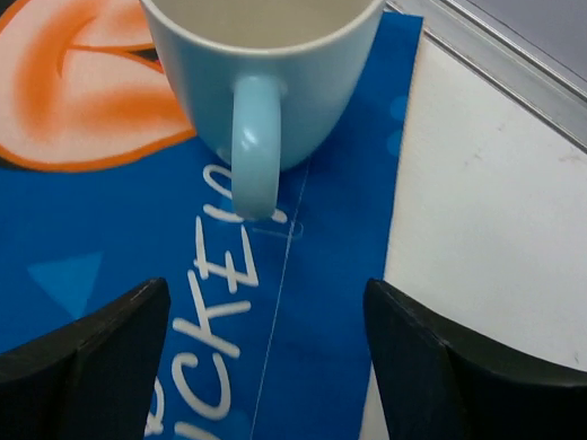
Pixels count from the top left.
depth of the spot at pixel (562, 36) The spot at pixel (562, 36) is at a depth of 9.5 in.
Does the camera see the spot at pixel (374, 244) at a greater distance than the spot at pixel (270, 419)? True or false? True.
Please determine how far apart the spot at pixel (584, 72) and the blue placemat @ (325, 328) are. The 3D distance between the spot at pixel (584, 72) and the blue placemat @ (325, 328) comes to 7.7 in.
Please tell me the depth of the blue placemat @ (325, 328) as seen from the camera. Measured from the camera, the blue placemat @ (325, 328) is 7.7 in away.
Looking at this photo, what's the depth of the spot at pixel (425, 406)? The spot at pixel (425, 406) appears at a camera distance of 3.5 in.
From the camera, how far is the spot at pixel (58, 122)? Along the camera's viewing axis, the spot at pixel (58, 122) is 8.7 in out.
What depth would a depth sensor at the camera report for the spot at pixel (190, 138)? The depth of the spot at pixel (190, 138) is 8.8 in.
